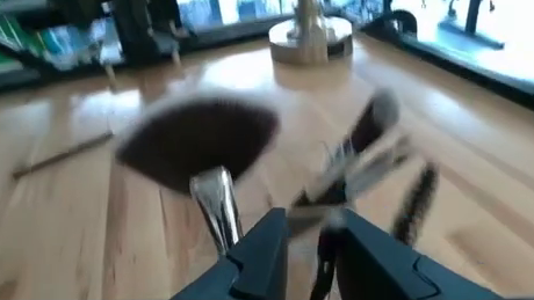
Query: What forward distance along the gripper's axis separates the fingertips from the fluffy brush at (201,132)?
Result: 59 mm
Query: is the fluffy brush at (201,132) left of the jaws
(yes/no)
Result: yes
